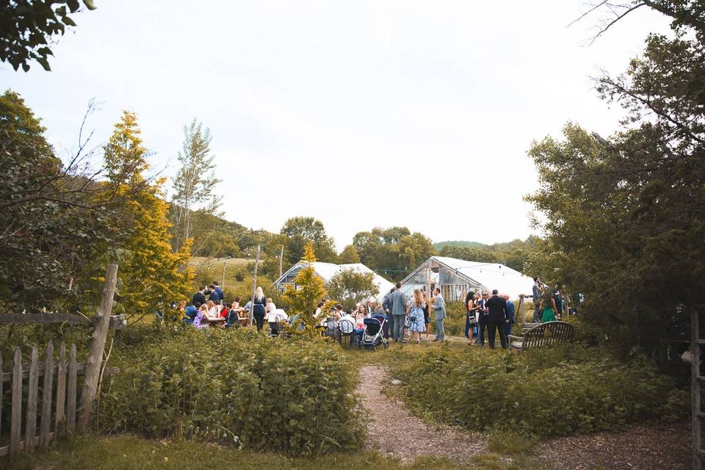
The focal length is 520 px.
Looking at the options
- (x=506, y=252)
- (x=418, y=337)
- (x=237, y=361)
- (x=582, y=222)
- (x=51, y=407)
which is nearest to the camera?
(x=51, y=407)

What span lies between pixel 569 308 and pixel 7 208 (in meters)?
15.8

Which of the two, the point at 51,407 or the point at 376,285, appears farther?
the point at 376,285

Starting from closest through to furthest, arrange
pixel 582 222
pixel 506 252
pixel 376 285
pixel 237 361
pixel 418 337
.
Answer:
pixel 237 361, pixel 582 222, pixel 418 337, pixel 376 285, pixel 506 252

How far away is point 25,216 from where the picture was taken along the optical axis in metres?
4.89

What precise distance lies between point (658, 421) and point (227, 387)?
4809mm

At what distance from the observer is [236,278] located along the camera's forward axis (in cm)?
4766

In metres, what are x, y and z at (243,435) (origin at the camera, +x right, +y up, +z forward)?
(-1.06, -1.95, 5.04)

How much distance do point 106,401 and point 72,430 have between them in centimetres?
49

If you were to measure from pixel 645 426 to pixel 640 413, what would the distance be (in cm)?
19

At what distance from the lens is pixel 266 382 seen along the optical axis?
5.30 meters

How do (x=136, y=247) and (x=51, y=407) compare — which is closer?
(x=51, y=407)

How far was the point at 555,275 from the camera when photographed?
25.7 ft

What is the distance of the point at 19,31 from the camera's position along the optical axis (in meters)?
2.67

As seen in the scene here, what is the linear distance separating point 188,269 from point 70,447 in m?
7.03

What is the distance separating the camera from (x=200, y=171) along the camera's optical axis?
1203 inches

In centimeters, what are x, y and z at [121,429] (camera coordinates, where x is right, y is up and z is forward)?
(-239, -202, 537)

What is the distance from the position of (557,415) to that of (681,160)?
10.3ft

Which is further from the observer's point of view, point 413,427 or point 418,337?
point 418,337

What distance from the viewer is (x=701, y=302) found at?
555cm

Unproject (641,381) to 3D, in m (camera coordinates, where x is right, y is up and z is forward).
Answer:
(3.43, -1.74, 6.16)

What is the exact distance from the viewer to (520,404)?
19.2 ft

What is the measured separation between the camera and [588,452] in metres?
5.03
